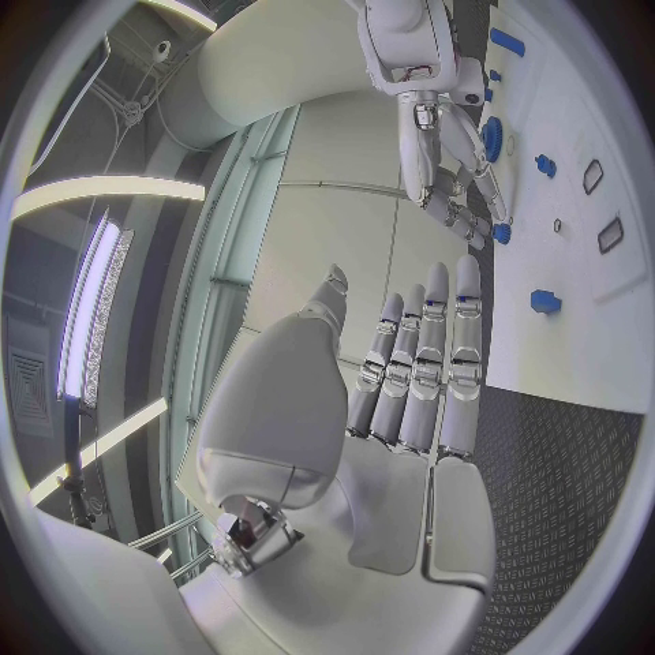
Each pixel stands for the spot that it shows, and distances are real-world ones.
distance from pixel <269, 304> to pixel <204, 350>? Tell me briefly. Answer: Roughly 1.42 m in a straight line.
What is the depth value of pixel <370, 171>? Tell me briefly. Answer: Close to 1.02 m.
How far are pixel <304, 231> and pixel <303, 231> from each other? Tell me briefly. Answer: Somewhere around 0.01 m.
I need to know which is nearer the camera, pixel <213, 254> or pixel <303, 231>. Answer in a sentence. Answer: Pixel <303, 231> is the nearer one.
